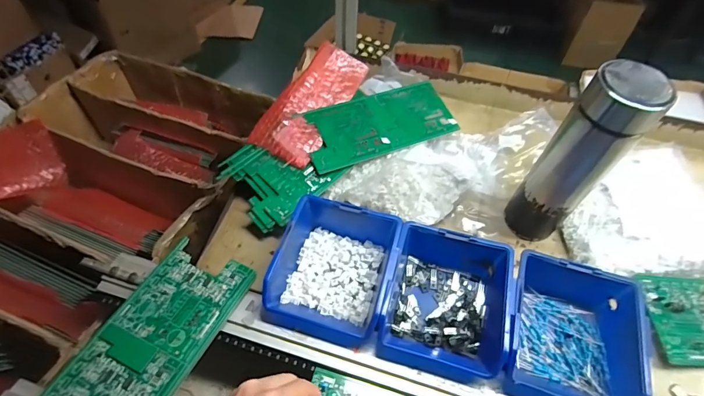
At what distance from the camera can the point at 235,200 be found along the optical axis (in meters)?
0.522

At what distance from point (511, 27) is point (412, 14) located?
61.3 cm

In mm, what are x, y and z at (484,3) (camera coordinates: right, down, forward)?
(754, -1101, 2231)

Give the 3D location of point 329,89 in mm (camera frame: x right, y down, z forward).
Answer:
(-31, -151, 549)

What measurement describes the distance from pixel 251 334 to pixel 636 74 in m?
0.430

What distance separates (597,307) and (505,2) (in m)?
2.194

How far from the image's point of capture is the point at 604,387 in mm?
379

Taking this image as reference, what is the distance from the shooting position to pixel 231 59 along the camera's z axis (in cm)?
203.7

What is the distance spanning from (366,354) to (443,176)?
0.239 meters

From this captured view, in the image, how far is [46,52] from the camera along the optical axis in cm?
140.1

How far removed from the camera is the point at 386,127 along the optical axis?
1.766ft

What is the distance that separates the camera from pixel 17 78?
1.312 metres

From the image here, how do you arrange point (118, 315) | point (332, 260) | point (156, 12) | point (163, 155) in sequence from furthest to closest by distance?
1. point (156, 12)
2. point (163, 155)
3. point (332, 260)
4. point (118, 315)

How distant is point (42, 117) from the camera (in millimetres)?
713

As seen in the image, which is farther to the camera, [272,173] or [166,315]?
[272,173]

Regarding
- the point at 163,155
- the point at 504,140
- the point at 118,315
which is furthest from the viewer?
the point at 163,155

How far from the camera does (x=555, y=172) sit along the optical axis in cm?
41.2

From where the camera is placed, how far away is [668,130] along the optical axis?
0.568 m

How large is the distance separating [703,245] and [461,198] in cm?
28.3

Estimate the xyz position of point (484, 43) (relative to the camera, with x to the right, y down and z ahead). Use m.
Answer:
(0.778, -0.908, 2.311)

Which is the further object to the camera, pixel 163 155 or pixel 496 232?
pixel 163 155

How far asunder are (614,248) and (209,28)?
6.811 ft

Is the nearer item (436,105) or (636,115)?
(636,115)
